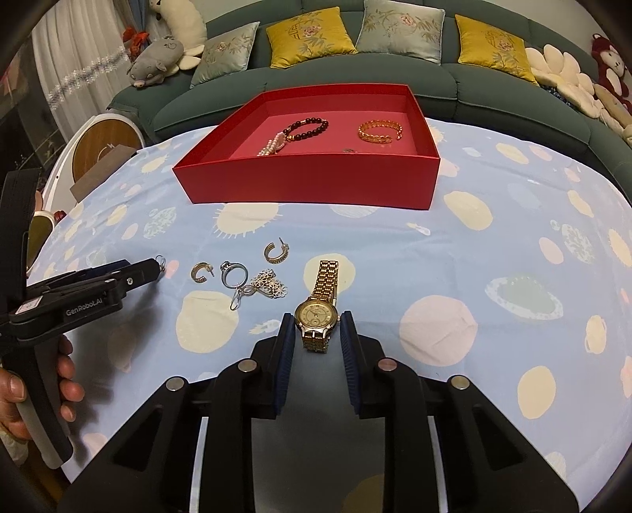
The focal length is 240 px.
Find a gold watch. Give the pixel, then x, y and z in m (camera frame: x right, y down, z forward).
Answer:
(318, 308), at (0.001, 0.028, 0.126)

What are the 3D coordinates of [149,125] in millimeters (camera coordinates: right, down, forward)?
(-906, -709, 943)

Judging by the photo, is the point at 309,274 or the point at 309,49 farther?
the point at 309,49

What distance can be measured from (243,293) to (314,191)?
97 mm

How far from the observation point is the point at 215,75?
0.984 m

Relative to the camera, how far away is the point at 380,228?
177 millimetres

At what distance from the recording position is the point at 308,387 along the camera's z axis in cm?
11.6

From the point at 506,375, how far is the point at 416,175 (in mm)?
146

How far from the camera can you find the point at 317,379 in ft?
0.388

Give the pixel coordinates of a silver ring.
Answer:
[234, 273]

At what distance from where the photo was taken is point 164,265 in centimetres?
19.0

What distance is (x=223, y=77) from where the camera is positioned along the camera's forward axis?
3.061 ft

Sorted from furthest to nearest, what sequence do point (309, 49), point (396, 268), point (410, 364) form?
point (309, 49), point (396, 268), point (410, 364)

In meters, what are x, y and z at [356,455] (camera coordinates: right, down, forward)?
(0.020, 0.099, 0.089)

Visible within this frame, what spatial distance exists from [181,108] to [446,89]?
1127 mm

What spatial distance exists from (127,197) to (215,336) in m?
0.327

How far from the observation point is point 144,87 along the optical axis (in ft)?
2.716

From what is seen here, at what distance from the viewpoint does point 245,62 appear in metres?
0.938

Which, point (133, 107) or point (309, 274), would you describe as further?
point (133, 107)
